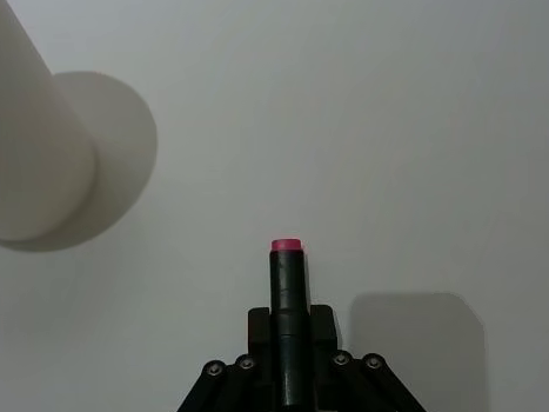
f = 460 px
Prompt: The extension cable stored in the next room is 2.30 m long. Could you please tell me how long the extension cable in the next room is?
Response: The extension cable is 2.30 m long.

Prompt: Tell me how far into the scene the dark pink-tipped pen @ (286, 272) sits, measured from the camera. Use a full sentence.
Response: In camera coordinates, the dark pink-tipped pen @ (286, 272) has a depth of 16.1 centimetres.

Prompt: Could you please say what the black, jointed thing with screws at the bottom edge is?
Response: A robotic gripper

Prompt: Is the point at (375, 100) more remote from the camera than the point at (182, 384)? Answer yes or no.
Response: yes

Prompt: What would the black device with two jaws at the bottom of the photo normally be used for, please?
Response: Gripping and holding objects

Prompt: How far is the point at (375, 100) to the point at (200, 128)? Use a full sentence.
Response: In the real scene, the point at (375, 100) and the point at (200, 128) are separated by 8.3 centimetres, point to point.

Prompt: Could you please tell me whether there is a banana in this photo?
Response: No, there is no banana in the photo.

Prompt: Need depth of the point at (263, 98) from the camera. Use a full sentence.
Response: The range from the camera to the point at (263, 98) is 21.9 centimetres.

